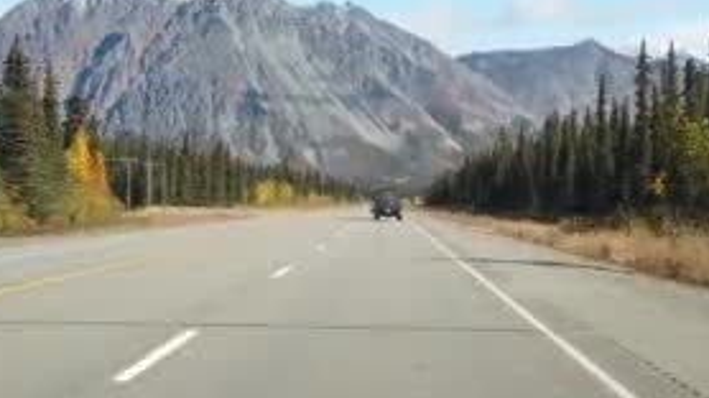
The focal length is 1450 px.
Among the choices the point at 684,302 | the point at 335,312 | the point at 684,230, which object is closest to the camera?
the point at 335,312

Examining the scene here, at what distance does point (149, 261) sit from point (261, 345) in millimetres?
17787

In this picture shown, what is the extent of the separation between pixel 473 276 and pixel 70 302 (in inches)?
399

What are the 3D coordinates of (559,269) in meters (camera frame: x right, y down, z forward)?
(4.57, 1.56, 32.33)

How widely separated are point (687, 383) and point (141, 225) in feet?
218

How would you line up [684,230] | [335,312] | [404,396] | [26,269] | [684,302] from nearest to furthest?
1. [404,396]
2. [335,312]
3. [684,302]
4. [26,269]
5. [684,230]

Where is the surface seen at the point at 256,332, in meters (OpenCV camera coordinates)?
(-1.08, 1.48, 16.16)

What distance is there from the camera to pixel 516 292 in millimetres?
24019

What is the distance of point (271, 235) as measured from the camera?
52.5 m

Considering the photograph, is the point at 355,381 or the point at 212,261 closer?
the point at 355,381

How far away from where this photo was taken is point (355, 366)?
13118 millimetres

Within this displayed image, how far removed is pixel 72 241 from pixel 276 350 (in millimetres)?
36913

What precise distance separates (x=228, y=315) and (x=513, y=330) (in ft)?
12.3

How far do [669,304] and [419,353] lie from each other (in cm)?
879

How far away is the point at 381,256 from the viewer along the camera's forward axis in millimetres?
36452

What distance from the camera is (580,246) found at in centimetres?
4515

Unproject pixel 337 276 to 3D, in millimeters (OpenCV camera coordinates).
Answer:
(-307, 1451, 27248)

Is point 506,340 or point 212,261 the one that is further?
point 212,261

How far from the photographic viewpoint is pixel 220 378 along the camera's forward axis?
12.1 m

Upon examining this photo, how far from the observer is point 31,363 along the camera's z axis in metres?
13.1

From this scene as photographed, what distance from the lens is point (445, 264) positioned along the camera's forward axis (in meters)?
33.1

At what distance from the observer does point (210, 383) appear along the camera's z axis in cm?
1182

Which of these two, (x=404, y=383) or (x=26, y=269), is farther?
(x=26, y=269)
